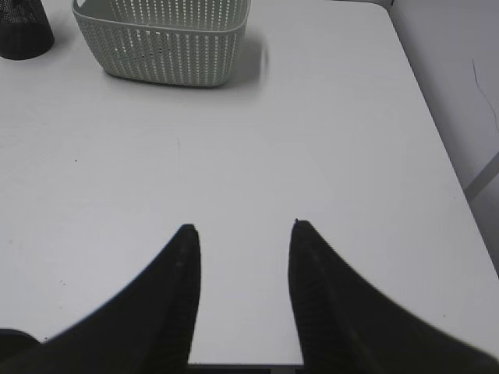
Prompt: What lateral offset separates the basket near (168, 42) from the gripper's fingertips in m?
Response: 0.083 metres to the left

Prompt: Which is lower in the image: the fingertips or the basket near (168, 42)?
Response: the fingertips

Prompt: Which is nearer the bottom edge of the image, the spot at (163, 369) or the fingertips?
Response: the spot at (163, 369)

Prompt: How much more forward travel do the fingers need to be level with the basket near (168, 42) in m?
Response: around 0.365 metres

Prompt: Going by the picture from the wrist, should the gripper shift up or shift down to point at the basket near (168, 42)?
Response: up

